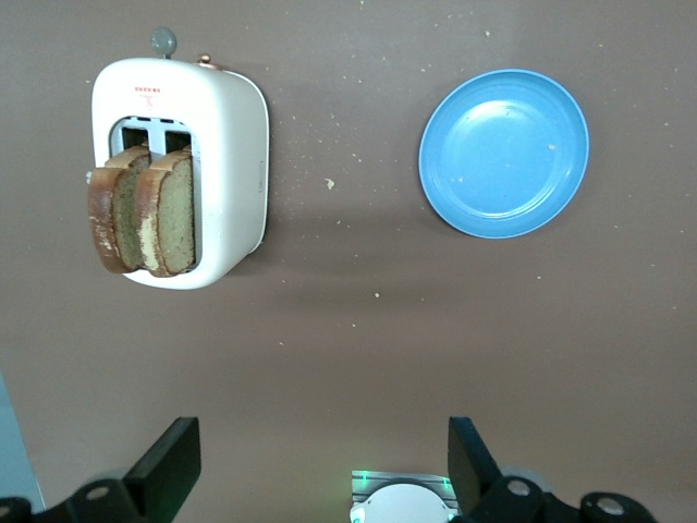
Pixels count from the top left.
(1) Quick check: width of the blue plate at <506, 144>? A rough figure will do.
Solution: Probably around 20 centimetres.
